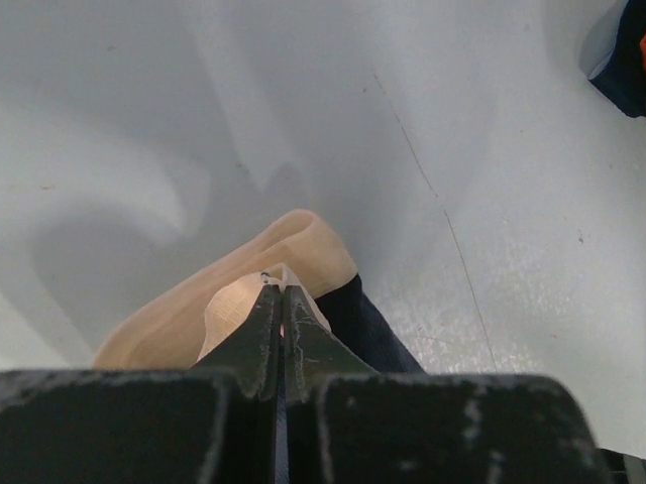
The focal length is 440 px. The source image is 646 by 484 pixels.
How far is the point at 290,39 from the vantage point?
0.162 meters

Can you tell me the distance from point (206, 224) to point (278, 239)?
3.1 centimetres

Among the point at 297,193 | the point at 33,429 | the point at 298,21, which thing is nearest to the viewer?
the point at 33,429

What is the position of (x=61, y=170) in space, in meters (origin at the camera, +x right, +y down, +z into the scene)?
(-0.097, -0.026, 0.152)

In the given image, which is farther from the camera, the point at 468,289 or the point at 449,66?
the point at 468,289

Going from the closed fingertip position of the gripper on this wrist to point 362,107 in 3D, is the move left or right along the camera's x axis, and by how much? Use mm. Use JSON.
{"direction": "right", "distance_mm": 30}

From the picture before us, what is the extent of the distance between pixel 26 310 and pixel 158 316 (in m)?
0.052

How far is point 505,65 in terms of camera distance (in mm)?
194

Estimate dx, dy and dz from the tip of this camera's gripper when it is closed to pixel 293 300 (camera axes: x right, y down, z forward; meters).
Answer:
(0.005, -0.002, -0.023)

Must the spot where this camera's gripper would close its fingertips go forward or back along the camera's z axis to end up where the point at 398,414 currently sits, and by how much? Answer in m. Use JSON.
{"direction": "back", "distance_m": 0.116}

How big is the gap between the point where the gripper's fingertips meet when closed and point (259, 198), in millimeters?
51

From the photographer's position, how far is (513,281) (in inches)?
9.51

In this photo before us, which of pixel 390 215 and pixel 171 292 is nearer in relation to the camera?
pixel 171 292

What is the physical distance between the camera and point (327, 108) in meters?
0.176

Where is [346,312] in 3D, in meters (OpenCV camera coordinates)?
(0.011, 0.033, 0.207)

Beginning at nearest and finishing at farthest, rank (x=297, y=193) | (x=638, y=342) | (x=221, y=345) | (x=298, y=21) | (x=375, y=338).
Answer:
(x=221, y=345) → (x=298, y=21) → (x=297, y=193) → (x=375, y=338) → (x=638, y=342)

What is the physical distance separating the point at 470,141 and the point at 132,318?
168 millimetres

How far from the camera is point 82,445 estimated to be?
0.098ft

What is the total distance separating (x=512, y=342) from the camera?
10.17 inches

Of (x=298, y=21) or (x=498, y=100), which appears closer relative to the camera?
(x=298, y=21)

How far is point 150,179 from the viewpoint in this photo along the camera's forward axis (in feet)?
0.537

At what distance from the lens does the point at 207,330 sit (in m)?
0.183

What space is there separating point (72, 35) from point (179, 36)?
35 mm

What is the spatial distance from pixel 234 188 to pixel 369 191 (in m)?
0.060

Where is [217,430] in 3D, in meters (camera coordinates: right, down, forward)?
(-0.009, 0.016, 0.035)

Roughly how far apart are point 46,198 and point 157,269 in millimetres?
50

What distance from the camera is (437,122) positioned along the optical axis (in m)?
0.194
